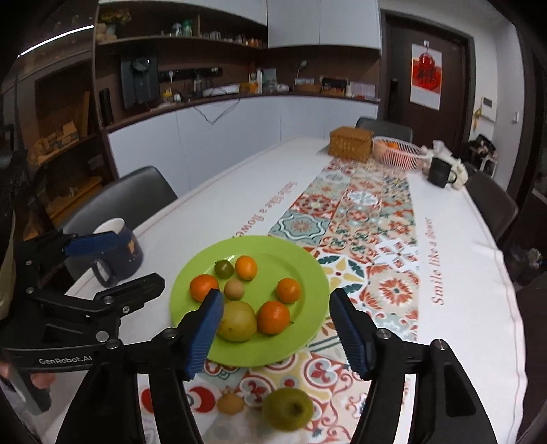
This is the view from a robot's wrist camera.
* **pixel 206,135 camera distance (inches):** 43.8
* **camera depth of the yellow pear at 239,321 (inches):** 8.2
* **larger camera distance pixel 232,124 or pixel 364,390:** pixel 232,124
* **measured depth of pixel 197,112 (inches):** 38.8
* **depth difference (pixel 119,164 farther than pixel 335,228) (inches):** 11.7
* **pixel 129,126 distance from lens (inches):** 26.6
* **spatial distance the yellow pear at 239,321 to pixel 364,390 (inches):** 6.5
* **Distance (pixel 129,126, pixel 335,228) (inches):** 37.2
